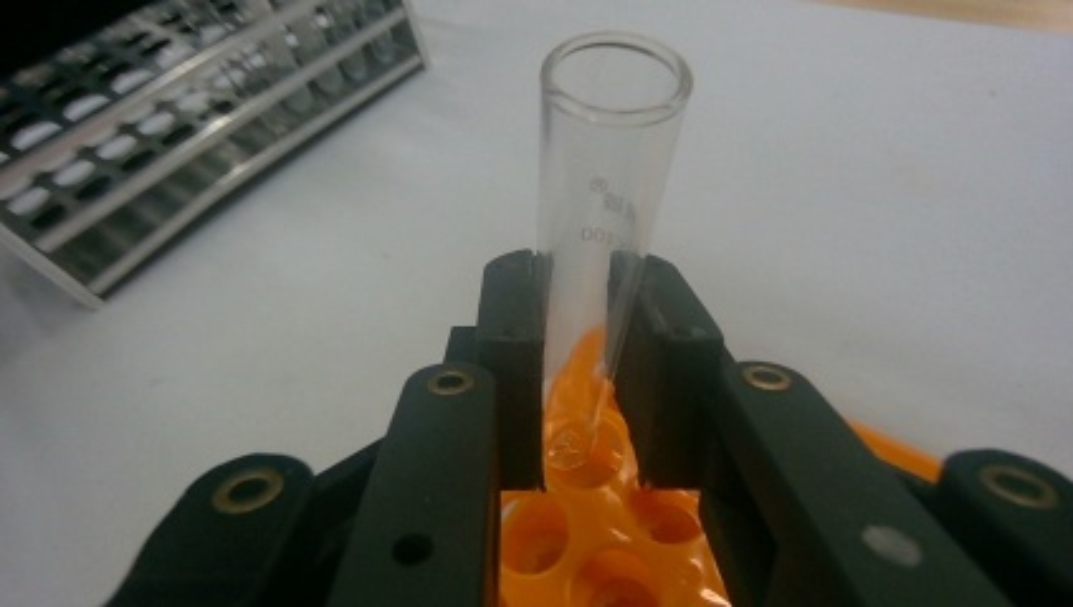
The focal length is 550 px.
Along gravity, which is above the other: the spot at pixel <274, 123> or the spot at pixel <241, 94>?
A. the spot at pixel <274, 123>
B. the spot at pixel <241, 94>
B
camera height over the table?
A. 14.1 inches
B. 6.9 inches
B
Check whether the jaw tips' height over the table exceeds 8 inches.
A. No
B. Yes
A
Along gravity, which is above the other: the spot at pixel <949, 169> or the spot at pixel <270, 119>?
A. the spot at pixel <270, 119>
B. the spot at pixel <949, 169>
A
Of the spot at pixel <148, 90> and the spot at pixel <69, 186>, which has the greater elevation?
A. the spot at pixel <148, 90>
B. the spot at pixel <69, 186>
A
